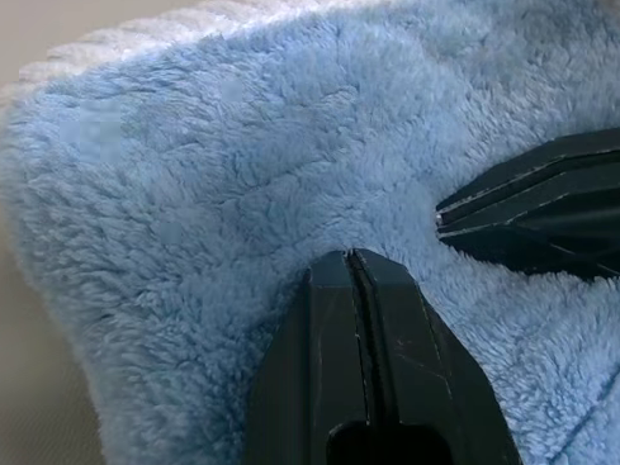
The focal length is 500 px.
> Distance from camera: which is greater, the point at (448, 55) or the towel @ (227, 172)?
point at (448, 55)
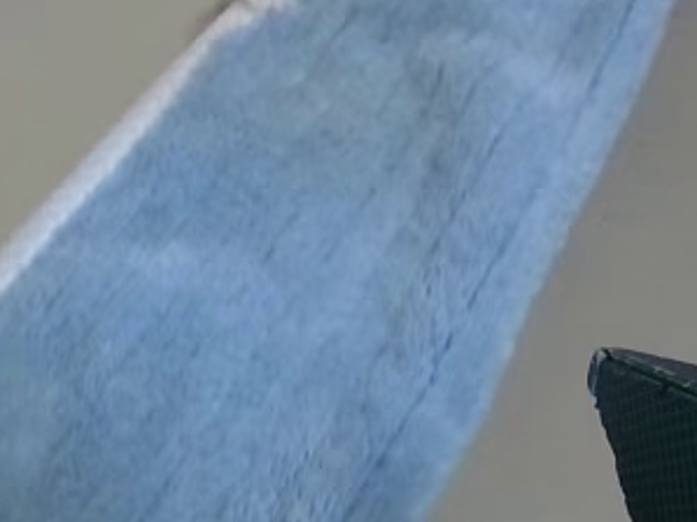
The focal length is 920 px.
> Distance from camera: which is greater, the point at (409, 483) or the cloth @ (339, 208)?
cloth @ (339, 208)
